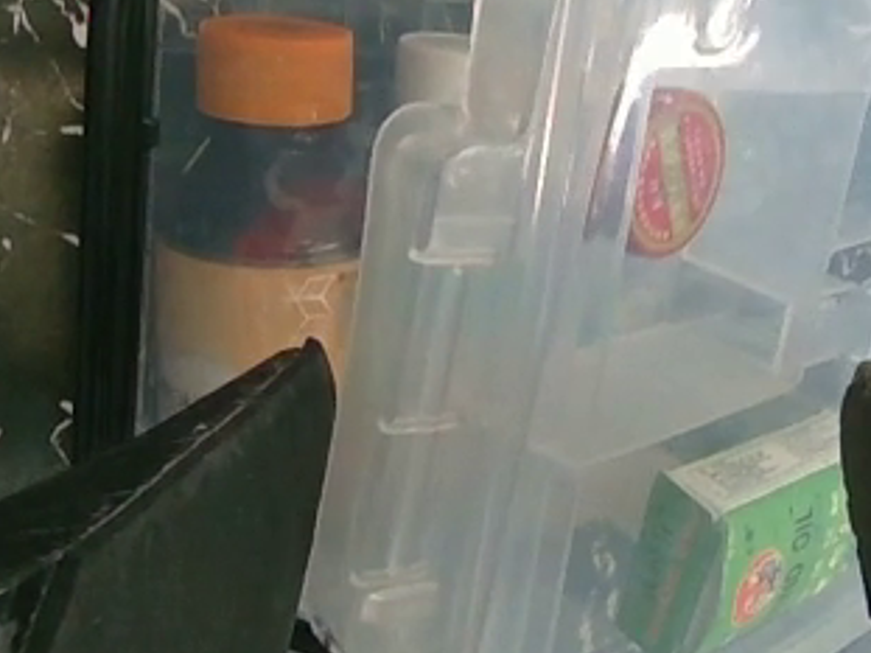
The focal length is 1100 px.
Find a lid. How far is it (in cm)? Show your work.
Position in the image: (267, 68)
Opposite edges: (197, 71), (351, 71)
Span in pixels = 351 - 197 = 154 px
Physical span ≈ 2.8 cm
Distance = focal length × physical span / span in pixels = 1100 × 2.8 / 154 = 20.0 cm
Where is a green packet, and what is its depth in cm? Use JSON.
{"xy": [704, 587], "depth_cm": 18.1}
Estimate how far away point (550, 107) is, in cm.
12.3
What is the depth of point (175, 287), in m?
0.21
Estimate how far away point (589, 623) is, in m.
0.16
